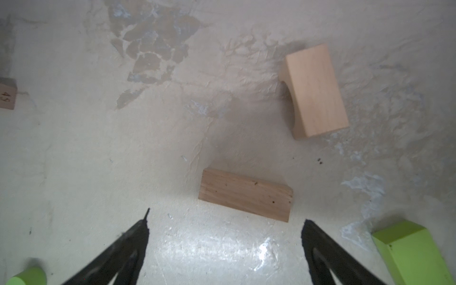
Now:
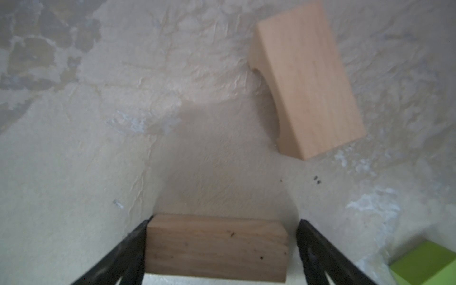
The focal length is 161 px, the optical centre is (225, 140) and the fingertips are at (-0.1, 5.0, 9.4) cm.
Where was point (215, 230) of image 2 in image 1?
[245, 179]
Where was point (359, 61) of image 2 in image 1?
[359, 82]
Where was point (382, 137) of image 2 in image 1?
[373, 137]
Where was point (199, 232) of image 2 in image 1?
[235, 178]
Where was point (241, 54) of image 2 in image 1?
[274, 71]
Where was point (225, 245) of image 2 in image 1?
[250, 189]
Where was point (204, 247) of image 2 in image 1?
[236, 188]
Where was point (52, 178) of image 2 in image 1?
[147, 136]
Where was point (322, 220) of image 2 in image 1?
[321, 190]
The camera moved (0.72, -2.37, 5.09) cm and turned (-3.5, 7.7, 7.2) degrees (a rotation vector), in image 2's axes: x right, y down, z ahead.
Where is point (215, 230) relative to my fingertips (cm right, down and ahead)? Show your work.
Same point in image 1: (245, 179)
Lens distortion: small
Without the rotation = (245, 179) rotated by (3.5, -7.7, -7.2) degrees = (227, 167)
Shift in y = 167 - 230 = -63 px
Pixels from centre = 167 - 140 = 27 px
Depth = (focal length * move down - pixels from centre * move ahead) / shift = (161 * (-2.37) - 27 * 5.09) / (-63) = (-381.57 - 137.43) / (-63) = -519 / (-63) = 8.2 cm
Right of the camera: about -0.5 cm
Down from the camera: about 4.3 cm
From the fingertips = (right, down, depth) - fingertips = (-0.5, 4.3, 8.2) - (-0.1, 5.0, 9.4) = (-0.4, -0.7, -1.2) cm
Between the fingers? maybe
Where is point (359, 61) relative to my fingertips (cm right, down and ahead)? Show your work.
Same point in image 1: (359, 82)
Lens distortion: small
Without the rotation = (359, 82) rotated by (3.5, -7.7, -7.2) degrees = (321, 62)
Shift in x = 321 - 359 = -38 px
Pixels from centre = 321 - 225 = 96 px
Depth = (focal length * move right - pixels from centre * move ahead) / shift = (161 * 0.72 - 96 * 5.09) / (-38) = (115.92 - 488.64) / (-38) = -372.72 / (-38) = 9.8 cm
Right of the camera: about 8.2 cm
Down from the camera: about -4.5 cm
From the fingertips = (right, down, depth) - fingertips = (8.2, -4.5, 9.8) - (-0.1, 5.0, 9.4) = (8.3, -9.5, 0.4) cm
Between the fingers? no
